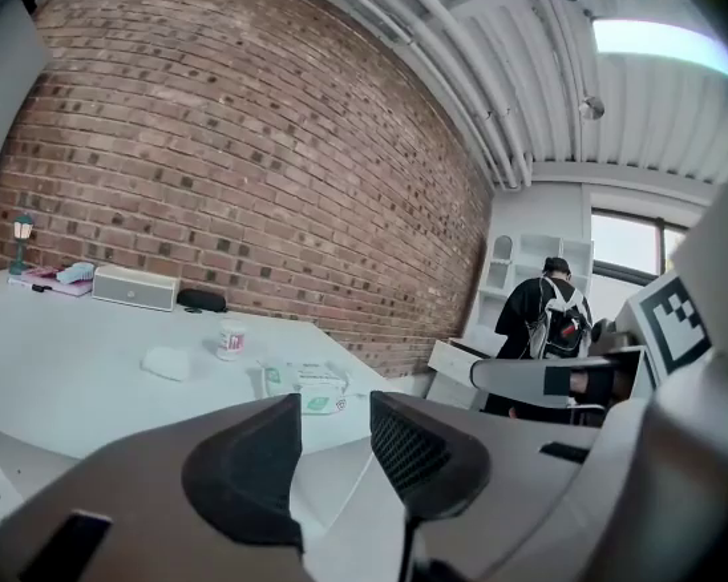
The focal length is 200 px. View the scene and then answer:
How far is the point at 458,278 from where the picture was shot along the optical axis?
6.088 feet

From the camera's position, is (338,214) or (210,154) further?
(338,214)

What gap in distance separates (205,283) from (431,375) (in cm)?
197.3

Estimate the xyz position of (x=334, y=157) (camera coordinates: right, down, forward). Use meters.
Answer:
(-0.120, -0.599, 0.799)

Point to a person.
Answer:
(550, 320)

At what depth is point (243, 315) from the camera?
0.648m

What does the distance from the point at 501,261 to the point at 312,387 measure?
212.8 cm

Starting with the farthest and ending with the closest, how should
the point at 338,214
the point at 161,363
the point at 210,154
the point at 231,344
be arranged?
the point at 338,214, the point at 210,154, the point at 231,344, the point at 161,363

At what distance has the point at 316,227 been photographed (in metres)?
0.821

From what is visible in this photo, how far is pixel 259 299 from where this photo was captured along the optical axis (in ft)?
2.351

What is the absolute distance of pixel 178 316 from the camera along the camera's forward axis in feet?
1.351

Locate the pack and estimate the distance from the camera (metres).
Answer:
[314, 387], 0.293 metres

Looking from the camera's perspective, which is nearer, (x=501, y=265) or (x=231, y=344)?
(x=231, y=344)

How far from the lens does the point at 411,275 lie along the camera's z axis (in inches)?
52.43

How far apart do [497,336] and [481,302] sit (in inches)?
15.54

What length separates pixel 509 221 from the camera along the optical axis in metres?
2.078

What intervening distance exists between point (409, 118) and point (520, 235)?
154.3 centimetres

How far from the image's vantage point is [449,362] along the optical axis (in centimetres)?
142.8

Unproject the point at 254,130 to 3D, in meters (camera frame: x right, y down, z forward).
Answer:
(-0.384, -0.601, 0.561)
